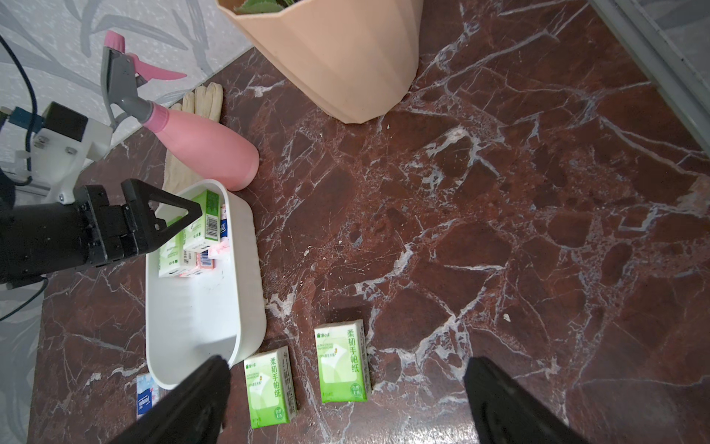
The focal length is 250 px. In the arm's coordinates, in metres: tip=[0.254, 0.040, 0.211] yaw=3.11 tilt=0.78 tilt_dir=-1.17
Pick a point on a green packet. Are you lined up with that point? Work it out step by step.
Green packet: at (344, 370)
Spot straight below the gripper: (419, 314)
Gap right in the image ≈ -0.078 m
Gap up in the image ≈ -0.056 m
Image right, in the arm's axes = (cos(yaw), sin(yaw)) = (cos(3.11), sin(3.11)) = (-1.000, 0.032)
Image up, in the arm's axes = (-sin(yaw), cos(yaw)) = (-0.032, -1.000)
Move = gap right · image right + gap up · image up = -0.078 · (-1.000, 0.032) + (-0.056) · (-0.032, -1.000) = (0.080, 0.054) m
New position = tip + move = (0.254, 0.040) + (0.080, 0.054) = (0.334, 0.094) m
Length of the move = √(0.080² + 0.054²) = 0.097 m
Lined up (within 0.02 m)? 0.097 ≥ 0.02, so no
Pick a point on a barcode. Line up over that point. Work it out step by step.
Barcode: at (213, 222)
Spot straight below the gripper: (419, 314)
Gap right in the image ≈ -0.274 m
Gap up in the image ≈ 0.109 m
Image right, in the arm's axes = (cos(yaw), sin(yaw)) = (cos(3.11), sin(3.11)) = (-1.000, 0.032)
Image up, in the arm's axes = (-sin(yaw), cos(yaw)) = (-0.032, -1.000)
Move = gap right · image right + gap up · image up = -0.274 · (-1.000, 0.032) + 0.109 · (-0.032, -1.000) = (0.271, -0.118) m
New position = tip + move = (0.254, 0.040) + (0.271, -0.118) = (0.525, -0.078) m
Length of the move = √(0.271² + (-0.118)²) = 0.296 m
Already lined up (within 0.02 m)? 0.296 ≥ 0.02, so no
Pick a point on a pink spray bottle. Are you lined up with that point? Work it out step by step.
Pink spray bottle: at (208, 147)
Spot straight below the gripper: (419, 314)
Gap right in the image ≈ -0.257 m
Gap up in the image ≈ 0.200 m
Image right, in the arm's axes = (cos(yaw), sin(yaw)) = (cos(3.11), sin(3.11)) = (-1.000, 0.032)
Image up, in the arm's axes = (-sin(yaw), cos(yaw)) = (-0.032, -1.000)
Move = gap right · image right + gap up · image up = -0.257 · (-1.000, 0.032) + 0.200 · (-0.032, -1.000) = (0.251, -0.208) m
New position = tip + move = (0.254, 0.040) + (0.251, -0.208) = (0.505, -0.168) m
Length of the move = √(0.251² + (-0.208)²) = 0.326 m
Lined up (within 0.02 m)? 0.326 ≥ 0.02, so no
